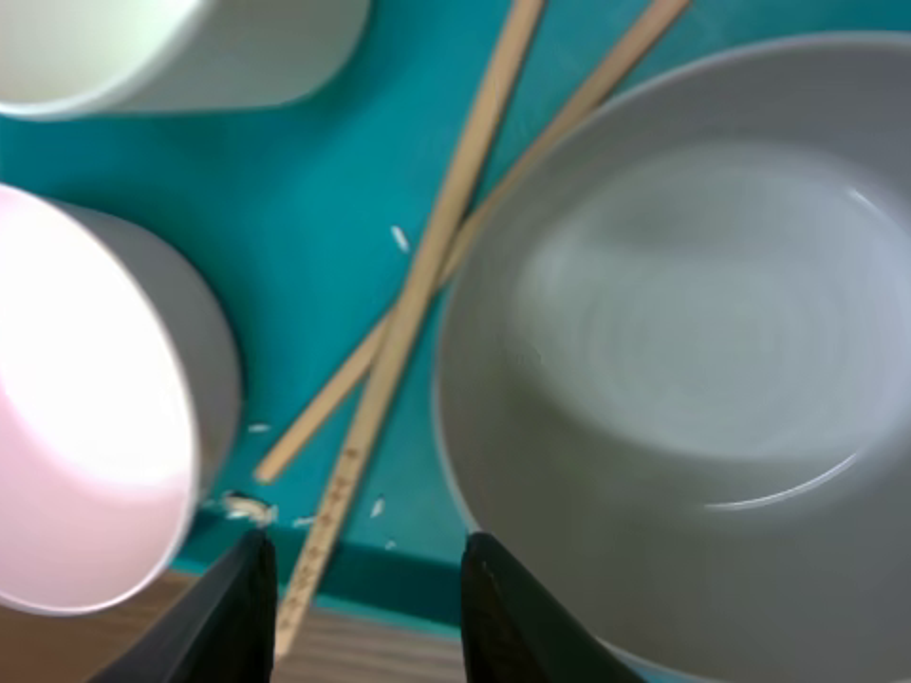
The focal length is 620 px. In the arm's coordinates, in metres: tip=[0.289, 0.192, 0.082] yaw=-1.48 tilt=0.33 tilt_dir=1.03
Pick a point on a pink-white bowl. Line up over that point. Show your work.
Pink-white bowl: pixel (35, 367)
Spot straight below the gripper: (445, 399)
Error right in the image ~ -0.139 m
Error up in the image ~ -0.001 m
Image right, in the arm's axes = (cos(yaw), sin(yaw)) = (cos(-1.48), sin(-1.48)) = (0.091, -0.996)
Image up, in the arm's axes = (-sin(yaw), cos(yaw)) = (0.996, 0.091)
Move = error right * image right + error up * image up = -0.139 * (0.091, -0.996) + (-0.001) * (0.996, 0.091) = (-0.014, 0.138) m
New position = tip + move = (0.289, 0.192) + (-0.014, 0.138) = (0.275, 0.330) m
Length of the move = sqrt((-0.014)**2 + 0.138**2) = 0.139 m
Lined up already (within 0.02 m)? 0.139 >= 0.02, so no
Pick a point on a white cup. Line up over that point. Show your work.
White cup: pixel (35, 57)
Spot straight below the gripper: (445, 399)
Error right in the image ~ -0.066 m
Error up in the image ~ 0.079 m
Image right, in the arm's axes = (cos(yaw), sin(yaw)) = (cos(-1.48), sin(-1.48)) = (0.091, -0.996)
Image up, in the arm's axes = (-sin(yaw), cos(yaw)) = (0.996, 0.091)
Move = error right * image right + error up * image up = -0.066 * (0.091, -0.996) + 0.079 * (0.996, 0.091) = (0.073, 0.073) m
New position = tip + move = (0.289, 0.192) + (0.073, 0.073) = (0.362, 0.265) m
Length of the move = sqrt(0.073**2 + 0.073**2) = 0.103 m
Lined up already (within 0.02 m)? 0.103 >= 0.02, so no
